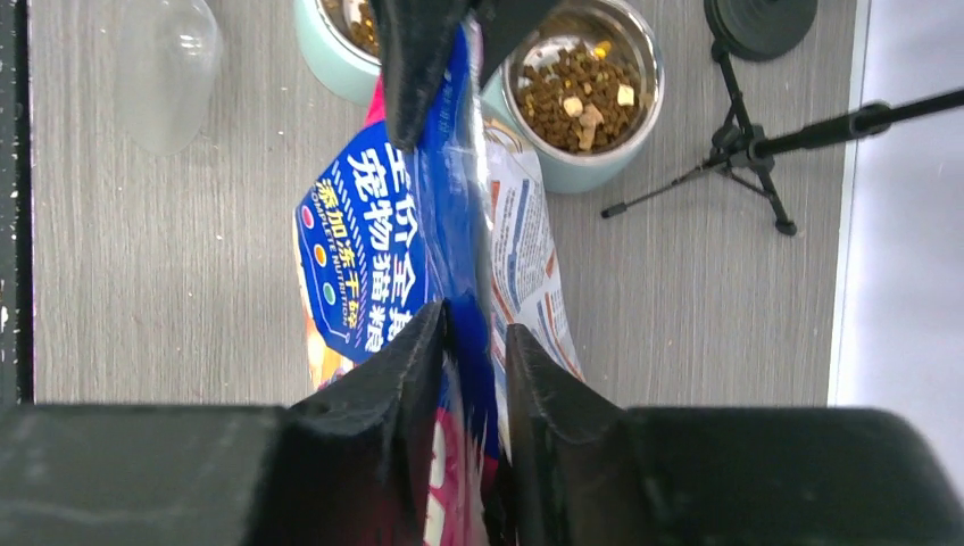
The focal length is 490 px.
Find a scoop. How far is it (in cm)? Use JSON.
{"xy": [168, 44], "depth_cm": 36.5}
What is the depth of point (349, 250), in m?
0.223
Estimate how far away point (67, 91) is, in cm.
35.9
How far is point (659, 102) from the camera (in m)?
0.390
